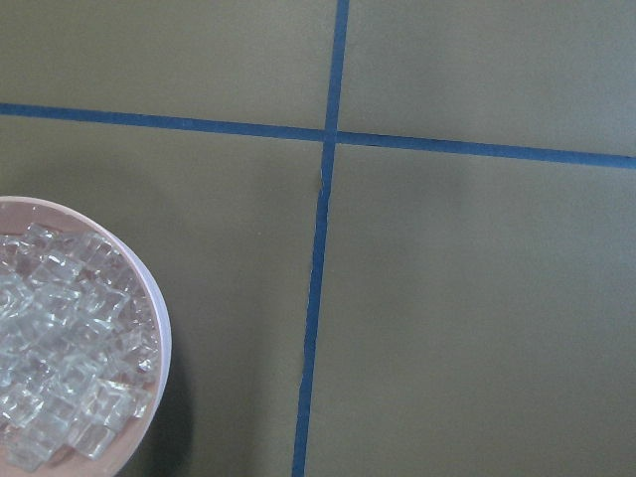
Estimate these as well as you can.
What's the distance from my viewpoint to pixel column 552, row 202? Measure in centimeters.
Approximately 38.2 cm
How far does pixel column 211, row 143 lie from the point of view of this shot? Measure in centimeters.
Approximately 38.9 cm
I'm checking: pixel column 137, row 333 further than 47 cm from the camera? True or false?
False
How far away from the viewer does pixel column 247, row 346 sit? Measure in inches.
Approximately 15.0 in
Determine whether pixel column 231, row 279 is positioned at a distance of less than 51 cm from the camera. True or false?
True
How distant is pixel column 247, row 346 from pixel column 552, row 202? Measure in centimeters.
Approximately 27.9 cm
